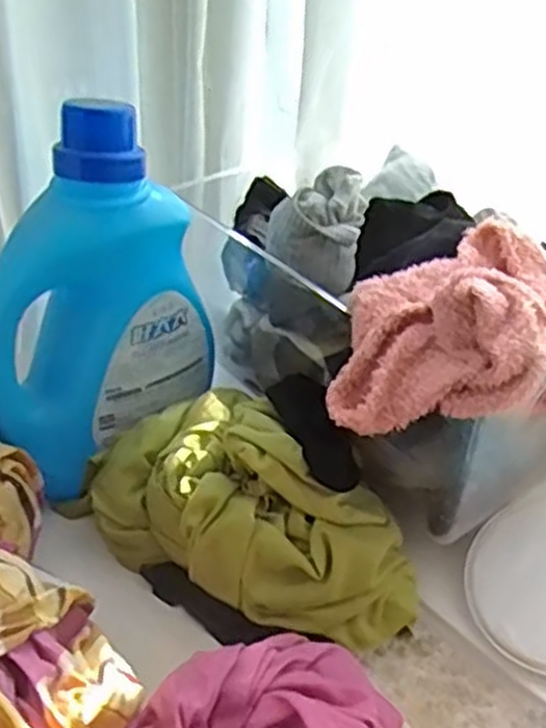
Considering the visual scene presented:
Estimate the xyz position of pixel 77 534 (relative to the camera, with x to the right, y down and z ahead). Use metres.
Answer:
(-0.162, 0.141, 0.696)

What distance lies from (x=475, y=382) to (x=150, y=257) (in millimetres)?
247

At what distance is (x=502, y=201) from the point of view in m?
0.854

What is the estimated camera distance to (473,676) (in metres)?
0.543

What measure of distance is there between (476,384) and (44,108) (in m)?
0.408

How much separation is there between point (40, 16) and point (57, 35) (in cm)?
2.8

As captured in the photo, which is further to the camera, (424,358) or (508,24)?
(508,24)

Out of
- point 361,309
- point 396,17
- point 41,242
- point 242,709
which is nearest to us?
point 242,709

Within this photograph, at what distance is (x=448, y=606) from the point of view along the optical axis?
574mm

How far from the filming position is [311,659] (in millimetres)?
476

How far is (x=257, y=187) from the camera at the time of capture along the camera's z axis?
0.726m

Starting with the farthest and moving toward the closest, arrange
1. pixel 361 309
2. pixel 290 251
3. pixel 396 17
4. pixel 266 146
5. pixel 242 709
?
pixel 266 146 → pixel 396 17 → pixel 290 251 → pixel 361 309 → pixel 242 709

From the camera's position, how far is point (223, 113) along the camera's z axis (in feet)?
2.483

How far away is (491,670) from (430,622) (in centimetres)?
5.1

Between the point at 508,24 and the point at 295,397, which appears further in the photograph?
the point at 508,24

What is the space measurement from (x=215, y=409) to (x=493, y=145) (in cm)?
41.2

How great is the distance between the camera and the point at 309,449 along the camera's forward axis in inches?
21.54

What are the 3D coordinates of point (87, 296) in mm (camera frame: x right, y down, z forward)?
(-127, -46, 581)

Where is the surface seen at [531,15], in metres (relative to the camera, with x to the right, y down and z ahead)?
(0.236, -0.317, 0.759)

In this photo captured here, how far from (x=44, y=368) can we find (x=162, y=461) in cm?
12.8

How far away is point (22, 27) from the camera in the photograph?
58.7 centimetres

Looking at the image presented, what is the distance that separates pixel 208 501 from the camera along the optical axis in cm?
55.5

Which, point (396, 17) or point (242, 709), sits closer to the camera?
point (242, 709)
